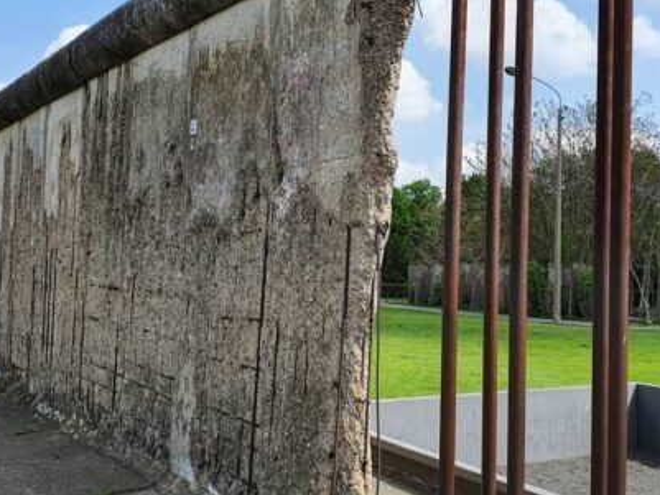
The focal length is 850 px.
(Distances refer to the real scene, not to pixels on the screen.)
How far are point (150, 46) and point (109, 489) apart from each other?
2.62m

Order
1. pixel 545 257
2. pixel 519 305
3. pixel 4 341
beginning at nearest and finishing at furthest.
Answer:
pixel 519 305
pixel 4 341
pixel 545 257

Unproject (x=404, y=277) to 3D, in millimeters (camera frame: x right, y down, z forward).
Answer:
(4518, 1800, 51259)

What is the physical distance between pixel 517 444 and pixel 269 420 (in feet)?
5.04

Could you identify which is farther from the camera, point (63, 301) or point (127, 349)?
point (63, 301)

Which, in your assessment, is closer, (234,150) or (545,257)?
(234,150)

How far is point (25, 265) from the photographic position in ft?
24.0

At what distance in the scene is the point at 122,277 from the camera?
5375 mm

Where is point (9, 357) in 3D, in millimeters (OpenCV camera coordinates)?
(-2834, 977, 7663)

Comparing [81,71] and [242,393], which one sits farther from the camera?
[81,71]

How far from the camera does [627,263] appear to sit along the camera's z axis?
228cm

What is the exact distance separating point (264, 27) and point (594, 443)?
267cm

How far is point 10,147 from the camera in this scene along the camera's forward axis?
8.12 metres

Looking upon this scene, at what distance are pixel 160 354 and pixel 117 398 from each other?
73 cm

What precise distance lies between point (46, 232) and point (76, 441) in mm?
1955

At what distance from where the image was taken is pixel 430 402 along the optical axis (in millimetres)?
7652

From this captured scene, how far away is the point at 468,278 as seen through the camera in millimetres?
30076

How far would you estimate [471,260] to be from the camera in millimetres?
31405

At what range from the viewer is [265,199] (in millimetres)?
3989

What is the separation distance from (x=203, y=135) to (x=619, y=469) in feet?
9.87

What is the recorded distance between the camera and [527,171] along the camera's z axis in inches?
102

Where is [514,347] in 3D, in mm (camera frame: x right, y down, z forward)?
(555, 302, 2517)

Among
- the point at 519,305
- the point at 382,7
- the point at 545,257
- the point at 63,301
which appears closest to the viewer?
the point at 519,305
